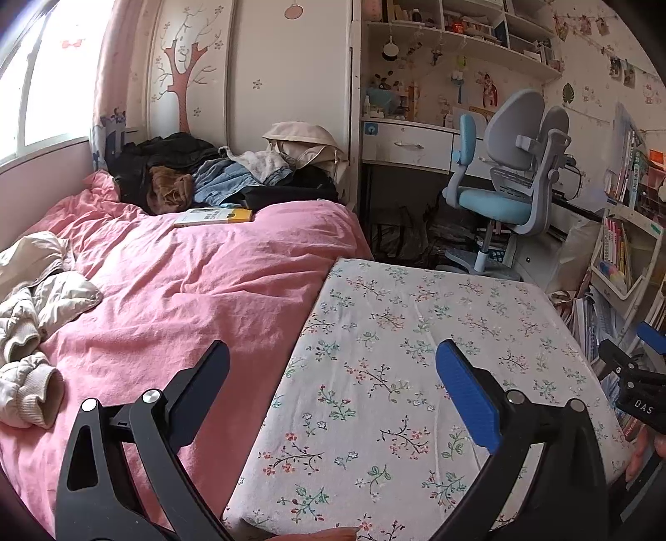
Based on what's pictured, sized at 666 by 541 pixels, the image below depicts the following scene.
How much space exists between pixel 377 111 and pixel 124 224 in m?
1.155

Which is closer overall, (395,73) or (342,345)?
(342,345)

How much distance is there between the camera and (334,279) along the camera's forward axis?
48.5cm

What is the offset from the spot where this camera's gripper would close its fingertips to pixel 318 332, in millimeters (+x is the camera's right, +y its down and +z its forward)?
(-18, 53, 229)

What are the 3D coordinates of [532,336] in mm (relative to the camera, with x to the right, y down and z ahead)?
(353, 116, 338)

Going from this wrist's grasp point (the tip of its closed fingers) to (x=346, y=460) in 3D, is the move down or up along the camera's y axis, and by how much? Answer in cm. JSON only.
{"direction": "down", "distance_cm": 14.7}

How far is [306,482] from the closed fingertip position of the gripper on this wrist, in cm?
16.4

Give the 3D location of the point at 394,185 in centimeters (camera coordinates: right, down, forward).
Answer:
(41.9, -56.5, 160.6)

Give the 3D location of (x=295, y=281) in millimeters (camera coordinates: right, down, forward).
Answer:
(-61, 19, 435)

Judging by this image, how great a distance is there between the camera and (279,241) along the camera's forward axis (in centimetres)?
51.0

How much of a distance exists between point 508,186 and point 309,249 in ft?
2.412

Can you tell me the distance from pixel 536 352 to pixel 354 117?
1057 millimetres

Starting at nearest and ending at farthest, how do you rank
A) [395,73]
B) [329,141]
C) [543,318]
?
[543,318], [329,141], [395,73]

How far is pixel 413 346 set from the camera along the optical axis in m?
0.343

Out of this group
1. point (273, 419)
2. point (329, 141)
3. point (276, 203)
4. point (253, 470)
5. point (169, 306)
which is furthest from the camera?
point (329, 141)

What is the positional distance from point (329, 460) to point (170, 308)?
28.2 cm

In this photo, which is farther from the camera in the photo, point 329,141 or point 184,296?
point 329,141

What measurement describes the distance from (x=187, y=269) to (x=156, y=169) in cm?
83.5

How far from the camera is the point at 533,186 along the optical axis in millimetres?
625

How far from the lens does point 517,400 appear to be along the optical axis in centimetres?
6.1

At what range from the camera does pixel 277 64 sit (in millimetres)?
907

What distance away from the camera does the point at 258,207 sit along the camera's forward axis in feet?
2.574

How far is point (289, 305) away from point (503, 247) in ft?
4.408

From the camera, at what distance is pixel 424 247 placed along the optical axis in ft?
4.748

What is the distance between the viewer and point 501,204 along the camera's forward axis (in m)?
0.717

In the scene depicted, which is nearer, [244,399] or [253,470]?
[253,470]

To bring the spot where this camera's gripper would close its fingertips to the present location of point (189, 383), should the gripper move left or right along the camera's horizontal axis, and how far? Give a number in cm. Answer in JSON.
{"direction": "left", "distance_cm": 5.1}
